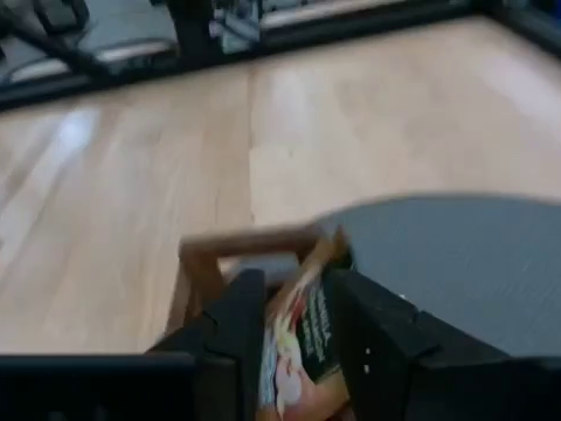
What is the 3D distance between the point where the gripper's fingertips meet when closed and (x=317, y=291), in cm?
4.4

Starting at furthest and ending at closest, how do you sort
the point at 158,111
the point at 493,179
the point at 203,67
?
the point at 203,67, the point at 158,111, the point at 493,179

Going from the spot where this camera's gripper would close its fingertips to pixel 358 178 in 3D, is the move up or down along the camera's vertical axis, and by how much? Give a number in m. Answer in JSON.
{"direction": "up", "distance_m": 0.044}

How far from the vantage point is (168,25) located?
48.4 centimetres

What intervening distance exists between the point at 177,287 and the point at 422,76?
339 millimetres

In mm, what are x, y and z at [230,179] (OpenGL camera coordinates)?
(-42, 26, -317)

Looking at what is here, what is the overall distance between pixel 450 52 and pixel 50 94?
0.511 meters

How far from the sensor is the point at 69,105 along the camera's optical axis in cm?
49.5

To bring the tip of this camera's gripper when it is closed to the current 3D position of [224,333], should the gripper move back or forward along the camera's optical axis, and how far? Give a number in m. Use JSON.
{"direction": "back", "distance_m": 0.044}

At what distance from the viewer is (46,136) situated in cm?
44.0

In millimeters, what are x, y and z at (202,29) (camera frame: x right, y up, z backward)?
(-100, 231, -480)

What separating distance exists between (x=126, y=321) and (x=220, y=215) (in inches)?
3.93

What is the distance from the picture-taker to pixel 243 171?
1.060ft

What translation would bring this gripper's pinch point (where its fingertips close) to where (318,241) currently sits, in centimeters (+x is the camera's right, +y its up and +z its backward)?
(1.2, 0.6, -5.9)

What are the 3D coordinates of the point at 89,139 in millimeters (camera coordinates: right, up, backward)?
(-215, 79, -414)

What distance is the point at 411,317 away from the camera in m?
0.074

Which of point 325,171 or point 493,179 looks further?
point 325,171

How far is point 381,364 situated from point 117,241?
0.255m

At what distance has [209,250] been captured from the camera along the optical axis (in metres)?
0.174

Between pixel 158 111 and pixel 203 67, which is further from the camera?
pixel 203 67

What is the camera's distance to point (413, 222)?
24.8 cm

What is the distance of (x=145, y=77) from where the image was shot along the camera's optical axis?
503mm

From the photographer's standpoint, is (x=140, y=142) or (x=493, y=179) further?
(x=140, y=142)

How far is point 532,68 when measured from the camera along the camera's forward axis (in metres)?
0.371

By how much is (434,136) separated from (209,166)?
191 millimetres

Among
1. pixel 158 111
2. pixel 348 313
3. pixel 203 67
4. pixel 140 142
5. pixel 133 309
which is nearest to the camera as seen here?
pixel 348 313

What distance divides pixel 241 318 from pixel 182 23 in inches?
19.24
